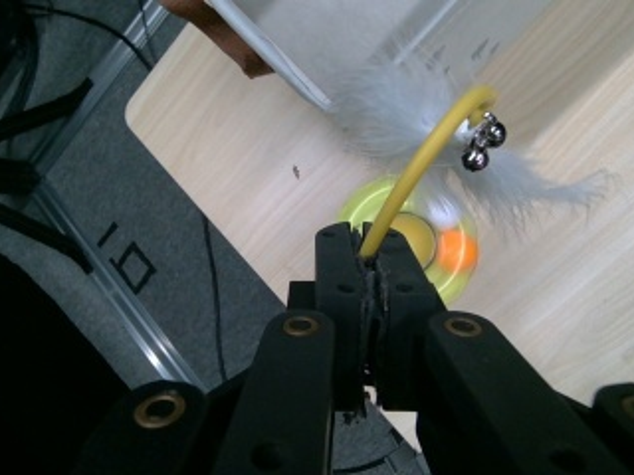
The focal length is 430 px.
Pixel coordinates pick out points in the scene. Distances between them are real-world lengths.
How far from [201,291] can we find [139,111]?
0.784 metres

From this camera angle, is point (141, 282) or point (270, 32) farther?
point (141, 282)

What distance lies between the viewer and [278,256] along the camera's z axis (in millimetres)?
477

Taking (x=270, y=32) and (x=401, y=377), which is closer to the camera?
(x=401, y=377)

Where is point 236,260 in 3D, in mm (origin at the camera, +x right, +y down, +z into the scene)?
(-223, 63, 1196)

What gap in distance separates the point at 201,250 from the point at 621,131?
1.051 m

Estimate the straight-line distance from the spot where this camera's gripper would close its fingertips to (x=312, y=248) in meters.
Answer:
0.352

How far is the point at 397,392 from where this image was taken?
0.087 meters

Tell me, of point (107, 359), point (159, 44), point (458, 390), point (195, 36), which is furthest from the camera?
point (107, 359)

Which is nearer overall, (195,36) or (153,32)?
(195,36)

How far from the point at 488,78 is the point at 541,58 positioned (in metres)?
0.048

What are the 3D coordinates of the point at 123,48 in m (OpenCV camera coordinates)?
(-0.578, -0.566, 1.281)

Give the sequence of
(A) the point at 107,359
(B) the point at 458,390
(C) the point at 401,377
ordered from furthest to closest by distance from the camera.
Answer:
1. (A) the point at 107,359
2. (C) the point at 401,377
3. (B) the point at 458,390

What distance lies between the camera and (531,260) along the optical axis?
15.77 inches

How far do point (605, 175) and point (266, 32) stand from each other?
36.5cm

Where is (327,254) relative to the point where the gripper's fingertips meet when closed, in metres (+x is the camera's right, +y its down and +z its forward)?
(-0.007, -0.003, 0.001)

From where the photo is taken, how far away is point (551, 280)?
396mm

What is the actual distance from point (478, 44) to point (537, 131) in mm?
113

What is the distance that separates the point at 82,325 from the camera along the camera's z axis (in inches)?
53.71

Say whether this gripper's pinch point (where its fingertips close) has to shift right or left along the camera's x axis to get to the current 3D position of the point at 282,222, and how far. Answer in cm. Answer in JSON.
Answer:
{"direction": "left", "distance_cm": 4.8}

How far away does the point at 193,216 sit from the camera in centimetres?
123.0

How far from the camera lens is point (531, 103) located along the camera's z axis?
39.5cm

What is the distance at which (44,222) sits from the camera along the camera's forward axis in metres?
1.393

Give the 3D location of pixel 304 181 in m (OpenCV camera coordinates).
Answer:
(-0.014, -0.061, 0.464)

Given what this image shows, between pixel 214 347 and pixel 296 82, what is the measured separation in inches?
43.23

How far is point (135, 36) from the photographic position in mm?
1267

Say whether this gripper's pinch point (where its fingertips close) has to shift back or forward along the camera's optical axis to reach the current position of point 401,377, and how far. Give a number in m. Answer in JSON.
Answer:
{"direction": "back", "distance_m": 0.026}
